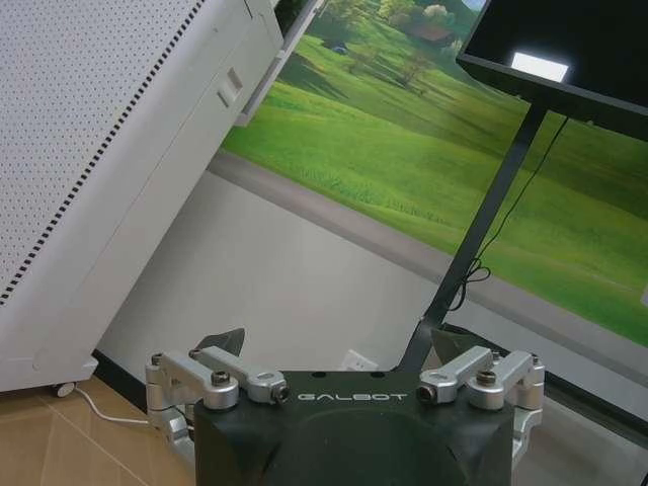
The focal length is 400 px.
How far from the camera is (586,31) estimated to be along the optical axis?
86.7 cm

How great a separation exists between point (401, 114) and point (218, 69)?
0.552m

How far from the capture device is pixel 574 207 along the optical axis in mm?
1023

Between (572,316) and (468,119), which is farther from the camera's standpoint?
(468,119)

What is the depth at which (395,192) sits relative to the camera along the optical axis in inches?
44.06

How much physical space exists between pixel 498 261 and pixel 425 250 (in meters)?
0.187

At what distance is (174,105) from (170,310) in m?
0.608

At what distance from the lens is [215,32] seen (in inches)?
32.11

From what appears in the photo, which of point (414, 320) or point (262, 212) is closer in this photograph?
point (414, 320)

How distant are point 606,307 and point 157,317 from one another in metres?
1.197

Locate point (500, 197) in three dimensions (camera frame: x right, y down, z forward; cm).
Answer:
(43.0, -11.4, 93.1)

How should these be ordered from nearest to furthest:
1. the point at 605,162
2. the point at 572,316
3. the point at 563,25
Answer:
the point at 563,25
the point at 572,316
the point at 605,162

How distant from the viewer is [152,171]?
84.5 centimetres

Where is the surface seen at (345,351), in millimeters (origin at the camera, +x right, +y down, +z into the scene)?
(72, 279, 1044)

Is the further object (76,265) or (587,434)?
(587,434)

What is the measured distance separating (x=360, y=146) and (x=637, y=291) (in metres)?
0.796

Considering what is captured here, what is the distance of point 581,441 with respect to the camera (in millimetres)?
902

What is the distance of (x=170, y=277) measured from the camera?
118.5 cm

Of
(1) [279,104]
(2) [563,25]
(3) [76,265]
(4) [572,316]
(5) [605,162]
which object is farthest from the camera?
(1) [279,104]

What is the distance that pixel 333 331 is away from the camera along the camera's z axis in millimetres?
1062

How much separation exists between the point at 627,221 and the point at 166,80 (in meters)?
1.132

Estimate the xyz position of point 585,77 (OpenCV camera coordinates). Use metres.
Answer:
(0.577, -0.364, 0.845)

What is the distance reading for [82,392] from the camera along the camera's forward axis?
101.8cm
